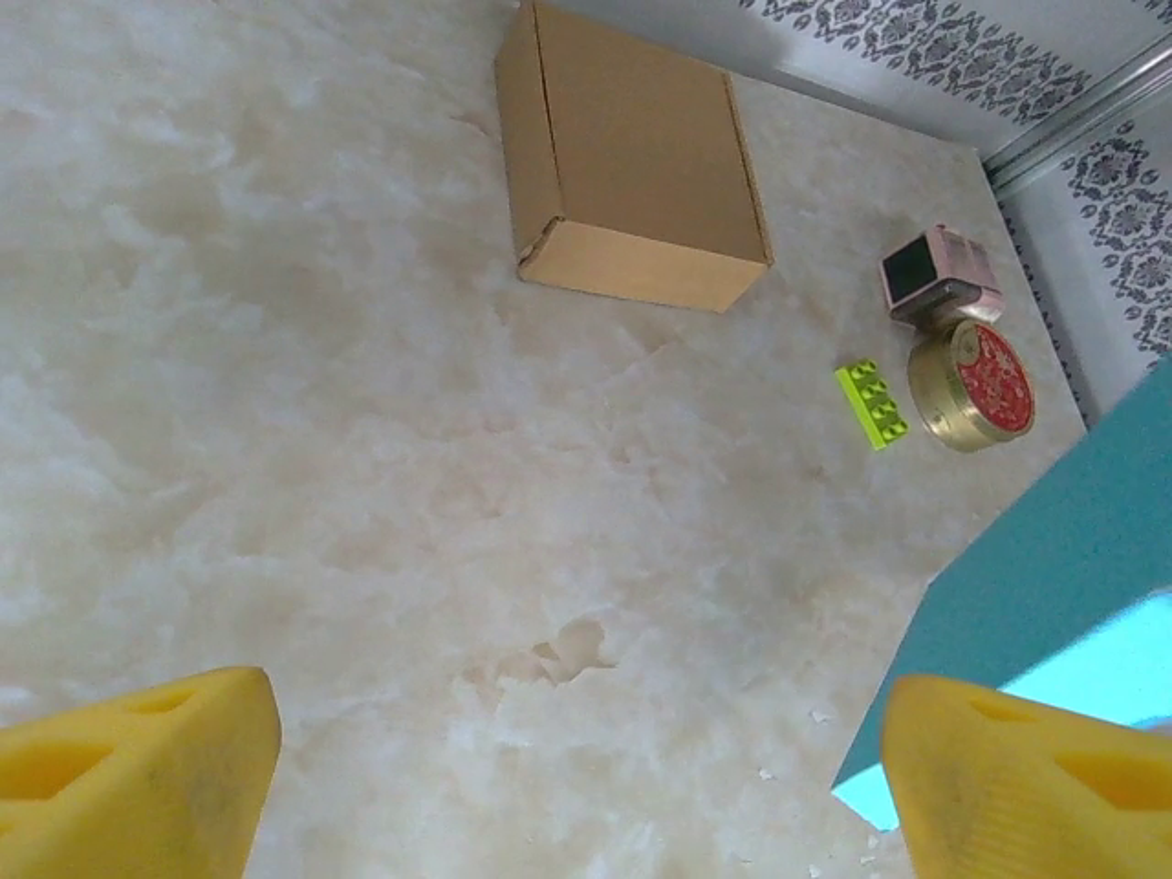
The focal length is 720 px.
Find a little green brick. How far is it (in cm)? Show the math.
Pixel: (874, 403)
Edge pixels: (851, 364), (893, 442)
Size in the image = sqrt((893 - 851)^2 + (442 - 364)^2) = 89 px
True size ≈ 6.2 cm
Distance = focal length * true size / size in the image = 720 * 6.2 / 89 = 50.2 cm
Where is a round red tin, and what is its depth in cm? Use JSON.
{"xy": [971, 381], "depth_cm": 53.1}
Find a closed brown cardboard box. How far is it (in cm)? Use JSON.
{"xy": [632, 156], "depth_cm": 41.3}
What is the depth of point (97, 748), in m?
0.07
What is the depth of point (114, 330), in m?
0.30
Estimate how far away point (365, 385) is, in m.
0.34
